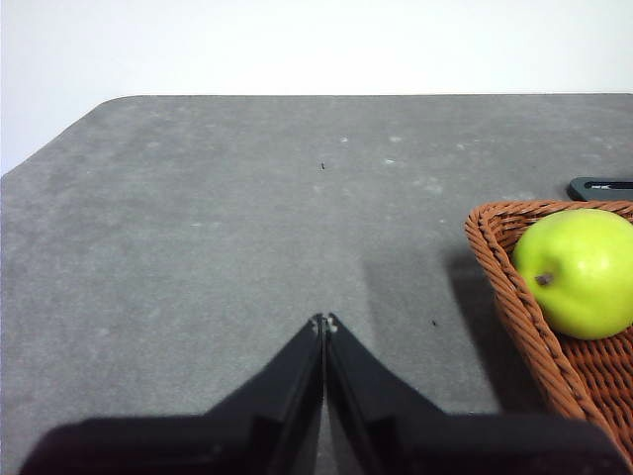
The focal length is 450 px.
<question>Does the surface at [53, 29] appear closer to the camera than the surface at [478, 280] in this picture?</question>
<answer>no</answer>
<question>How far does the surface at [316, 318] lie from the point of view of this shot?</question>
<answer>13.2 cm</answer>
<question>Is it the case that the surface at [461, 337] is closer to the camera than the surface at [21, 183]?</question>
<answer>yes</answer>
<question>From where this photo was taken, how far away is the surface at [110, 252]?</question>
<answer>36.3 cm</answer>
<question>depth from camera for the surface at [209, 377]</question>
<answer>26.1 cm</answer>
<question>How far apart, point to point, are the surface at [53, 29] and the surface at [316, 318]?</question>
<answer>73.2 cm</answer>
